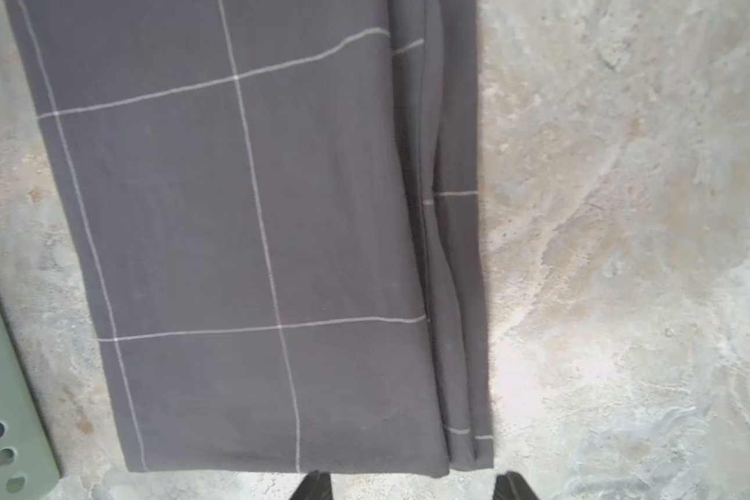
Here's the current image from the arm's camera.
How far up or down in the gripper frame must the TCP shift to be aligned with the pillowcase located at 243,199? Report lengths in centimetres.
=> Shift 3.0 centimetres up.
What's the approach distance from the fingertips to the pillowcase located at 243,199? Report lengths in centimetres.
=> Looks like 10.7 centimetres.
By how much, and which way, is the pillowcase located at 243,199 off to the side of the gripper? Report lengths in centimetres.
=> Estimate: 8.0 centimetres left.
